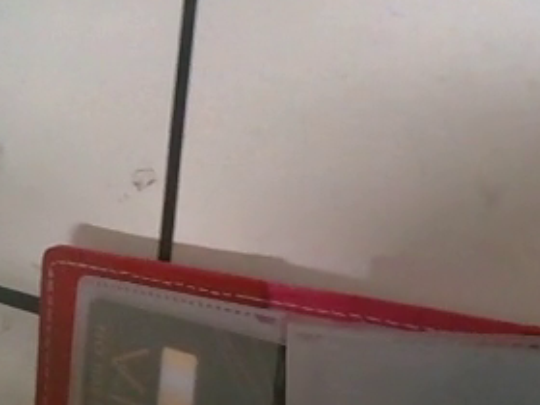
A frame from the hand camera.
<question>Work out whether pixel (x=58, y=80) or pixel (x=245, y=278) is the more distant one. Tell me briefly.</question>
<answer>Pixel (x=58, y=80) is further.</answer>
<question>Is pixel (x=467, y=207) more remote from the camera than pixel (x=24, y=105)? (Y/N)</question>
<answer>N</answer>
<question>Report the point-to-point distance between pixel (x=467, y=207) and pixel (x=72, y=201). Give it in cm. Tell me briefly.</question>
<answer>Estimated: 9.2 cm.</answer>
